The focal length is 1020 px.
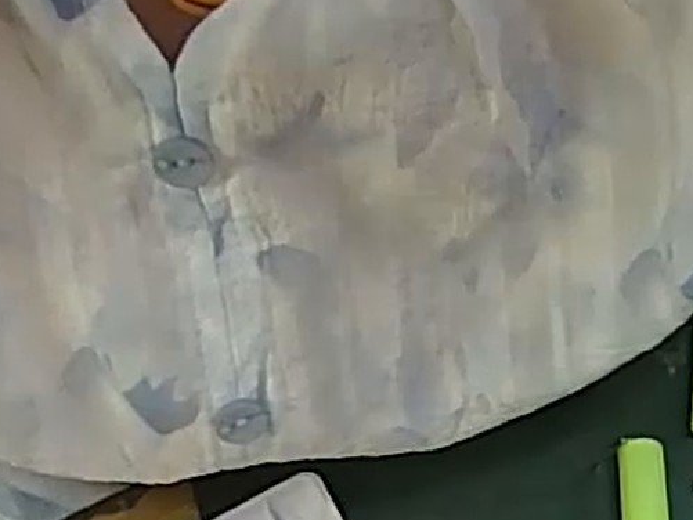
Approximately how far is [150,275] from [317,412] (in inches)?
2.23

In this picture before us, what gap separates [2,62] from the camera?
22.1cm

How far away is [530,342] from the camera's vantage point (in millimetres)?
280

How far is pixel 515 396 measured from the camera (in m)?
0.283

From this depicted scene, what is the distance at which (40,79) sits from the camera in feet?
0.739

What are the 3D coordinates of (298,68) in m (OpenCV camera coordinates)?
(-0.009, -0.039, 0.216)

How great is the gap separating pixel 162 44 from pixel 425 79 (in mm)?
54

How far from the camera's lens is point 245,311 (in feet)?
0.821

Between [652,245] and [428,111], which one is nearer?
[428,111]

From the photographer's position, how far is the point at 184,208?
0.242 meters

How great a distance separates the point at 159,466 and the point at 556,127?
137mm

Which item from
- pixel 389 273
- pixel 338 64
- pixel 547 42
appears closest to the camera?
pixel 338 64

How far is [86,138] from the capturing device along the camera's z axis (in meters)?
0.232

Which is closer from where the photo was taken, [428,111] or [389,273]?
[428,111]

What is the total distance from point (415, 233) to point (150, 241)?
0.065m

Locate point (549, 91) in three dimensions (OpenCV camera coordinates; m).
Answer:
(0.050, -0.041, 0.249)

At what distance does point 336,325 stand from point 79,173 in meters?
0.072

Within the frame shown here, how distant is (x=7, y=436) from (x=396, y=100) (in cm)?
12.5

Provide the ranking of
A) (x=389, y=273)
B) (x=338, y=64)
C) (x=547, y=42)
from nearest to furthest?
(x=338, y=64) → (x=547, y=42) → (x=389, y=273)

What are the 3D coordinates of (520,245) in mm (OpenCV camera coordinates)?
(47, -4, 273)

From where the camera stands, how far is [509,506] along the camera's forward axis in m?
0.319

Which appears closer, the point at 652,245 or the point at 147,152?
the point at 147,152

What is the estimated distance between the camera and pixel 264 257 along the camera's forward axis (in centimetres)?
24.7
